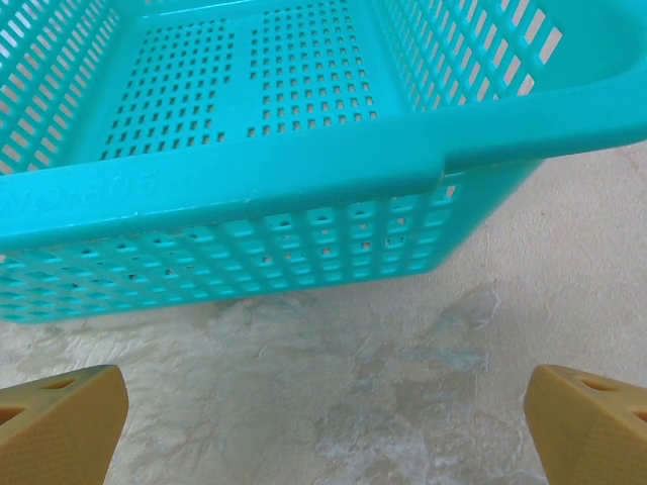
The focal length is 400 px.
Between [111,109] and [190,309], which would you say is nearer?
[190,309]

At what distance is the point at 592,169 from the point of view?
0.640 feet

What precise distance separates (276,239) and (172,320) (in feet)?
0.289

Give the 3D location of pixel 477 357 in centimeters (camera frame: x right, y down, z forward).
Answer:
(5.9, 4.4, 14.8)

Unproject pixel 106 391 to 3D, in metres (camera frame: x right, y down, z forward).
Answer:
(-0.048, 0.034, 0.088)

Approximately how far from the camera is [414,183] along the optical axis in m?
0.066

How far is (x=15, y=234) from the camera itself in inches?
2.66

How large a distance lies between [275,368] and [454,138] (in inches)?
4.62

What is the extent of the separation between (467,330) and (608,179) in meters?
0.111

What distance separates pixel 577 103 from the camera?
67 mm

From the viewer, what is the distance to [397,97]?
0.234 meters

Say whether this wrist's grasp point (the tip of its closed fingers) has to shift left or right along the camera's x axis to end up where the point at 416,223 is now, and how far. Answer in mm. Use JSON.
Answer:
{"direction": "right", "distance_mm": 26}

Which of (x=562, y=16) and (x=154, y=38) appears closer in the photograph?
(x=562, y=16)

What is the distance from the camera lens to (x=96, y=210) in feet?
0.222

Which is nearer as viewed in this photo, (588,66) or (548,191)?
(588,66)

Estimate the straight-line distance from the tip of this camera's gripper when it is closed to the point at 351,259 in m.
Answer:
0.050

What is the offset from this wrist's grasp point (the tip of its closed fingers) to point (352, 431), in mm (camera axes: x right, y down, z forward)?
(10, 33, 44)

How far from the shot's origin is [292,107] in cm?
24.4

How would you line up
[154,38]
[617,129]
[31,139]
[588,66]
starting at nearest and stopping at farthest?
[617,129], [588,66], [31,139], [154,38]

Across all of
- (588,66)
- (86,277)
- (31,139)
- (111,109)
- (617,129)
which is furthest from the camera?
(111,109)

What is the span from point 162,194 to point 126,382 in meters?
0.121

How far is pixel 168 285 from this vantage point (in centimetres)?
13.9

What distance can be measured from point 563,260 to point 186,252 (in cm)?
15.2

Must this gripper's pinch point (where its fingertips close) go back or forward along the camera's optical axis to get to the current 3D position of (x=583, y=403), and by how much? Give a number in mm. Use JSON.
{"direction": "back", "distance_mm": 20}

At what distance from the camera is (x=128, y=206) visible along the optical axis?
0.067 metres

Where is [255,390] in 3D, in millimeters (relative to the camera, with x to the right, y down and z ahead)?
(-25, 57, 150)

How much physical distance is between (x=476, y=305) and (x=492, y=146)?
10.9 centimetres
